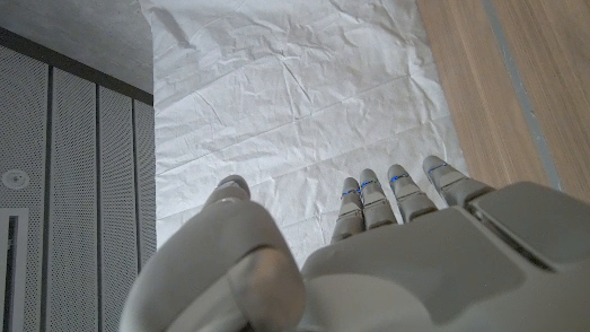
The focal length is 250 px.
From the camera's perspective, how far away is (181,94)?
82.4cm

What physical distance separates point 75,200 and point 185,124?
33.42 inches

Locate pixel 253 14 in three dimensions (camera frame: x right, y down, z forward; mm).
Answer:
(-123, -424, 770)

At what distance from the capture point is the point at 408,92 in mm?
558

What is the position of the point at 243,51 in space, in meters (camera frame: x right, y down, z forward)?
(-0.150, -0.312, 0.754)

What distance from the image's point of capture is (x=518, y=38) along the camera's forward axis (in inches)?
9.62

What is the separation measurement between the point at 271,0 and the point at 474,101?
617mm

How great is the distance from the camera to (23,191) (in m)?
1.10

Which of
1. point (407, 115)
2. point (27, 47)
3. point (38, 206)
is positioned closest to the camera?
point (407, 115)

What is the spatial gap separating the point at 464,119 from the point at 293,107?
389mm

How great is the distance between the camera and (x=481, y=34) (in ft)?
1.04

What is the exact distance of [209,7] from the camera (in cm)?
84.5

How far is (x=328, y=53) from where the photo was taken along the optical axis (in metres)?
0.64

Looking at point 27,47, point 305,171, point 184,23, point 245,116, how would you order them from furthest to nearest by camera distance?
point 27,47, point 184,23, point 245,116, point 305,171

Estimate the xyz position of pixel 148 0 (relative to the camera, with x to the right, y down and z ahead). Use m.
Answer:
(-0.522, -0.547, 0.944)

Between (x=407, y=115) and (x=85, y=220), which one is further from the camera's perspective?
(x=85, y=220)

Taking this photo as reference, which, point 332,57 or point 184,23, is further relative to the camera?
point 184,23

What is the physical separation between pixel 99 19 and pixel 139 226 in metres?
0.94

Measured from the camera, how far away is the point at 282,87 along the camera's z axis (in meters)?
0.68

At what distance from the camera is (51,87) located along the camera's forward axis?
1267 mm

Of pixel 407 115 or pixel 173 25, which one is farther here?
pixel 173 25

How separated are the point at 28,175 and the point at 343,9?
1375 millimetres

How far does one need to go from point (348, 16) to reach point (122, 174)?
1.41 m
